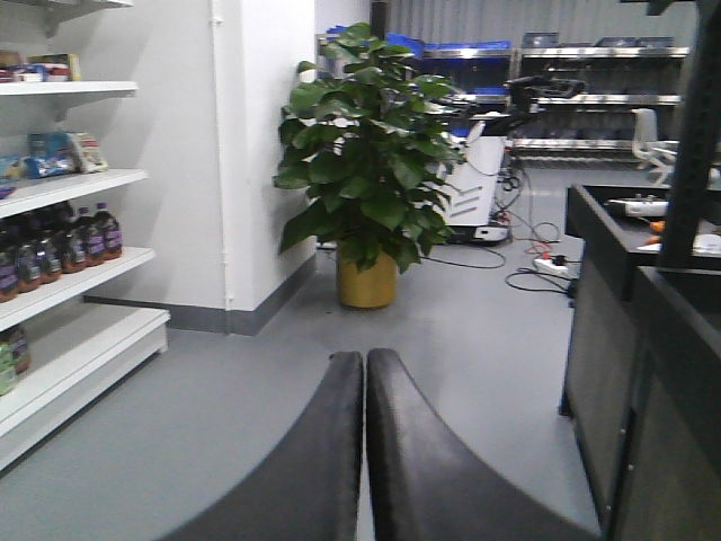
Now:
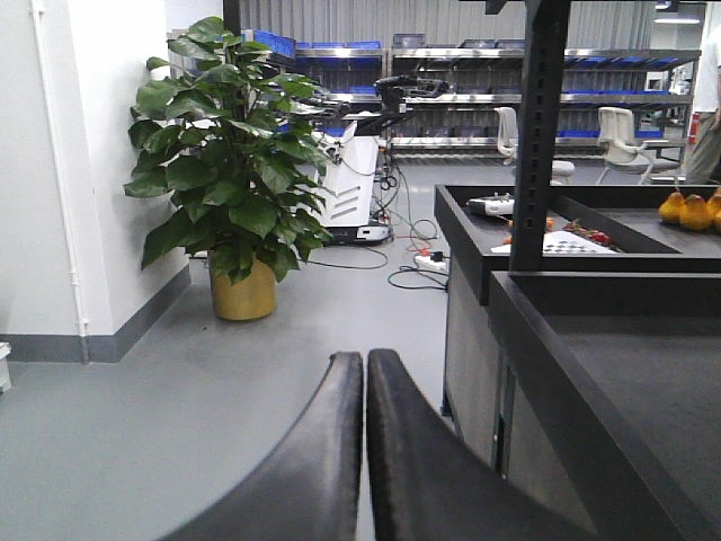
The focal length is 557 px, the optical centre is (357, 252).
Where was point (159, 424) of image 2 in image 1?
[292, 392]
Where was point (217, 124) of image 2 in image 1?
[356, 123]
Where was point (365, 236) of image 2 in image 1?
[483, 236]
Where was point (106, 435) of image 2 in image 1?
[247, 396]
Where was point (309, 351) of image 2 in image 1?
[427, 342]
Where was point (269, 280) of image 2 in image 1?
[392, 271]
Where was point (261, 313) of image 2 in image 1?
[381, 303]
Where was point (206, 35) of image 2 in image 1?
[354, 40]
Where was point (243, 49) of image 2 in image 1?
[387, 52]
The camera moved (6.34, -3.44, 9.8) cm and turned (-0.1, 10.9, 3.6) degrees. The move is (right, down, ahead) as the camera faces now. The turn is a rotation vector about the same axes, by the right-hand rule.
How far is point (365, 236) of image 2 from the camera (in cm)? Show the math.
Match in image 1: (483, 236)
Lens distortion: small
Corrected for the turn = (483, 236) rotated by (0.1, -10.9, -3.6) degrees = (374, 231)
Shift in x = 374 - 365 = 9 px, too small to triangulate
Depth by eye ≈ 380.3 cm
